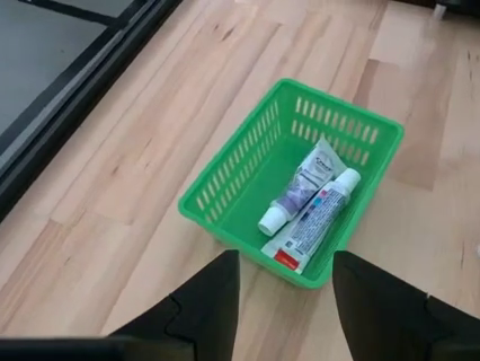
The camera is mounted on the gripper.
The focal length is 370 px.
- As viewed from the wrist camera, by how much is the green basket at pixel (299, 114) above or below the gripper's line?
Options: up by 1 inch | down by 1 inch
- up by 1 inch
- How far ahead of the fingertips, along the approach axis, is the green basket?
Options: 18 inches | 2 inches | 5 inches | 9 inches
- 9 inches
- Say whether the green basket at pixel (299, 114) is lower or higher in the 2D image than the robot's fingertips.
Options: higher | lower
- higher
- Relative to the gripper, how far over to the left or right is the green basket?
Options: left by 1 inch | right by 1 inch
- right by 1 inch
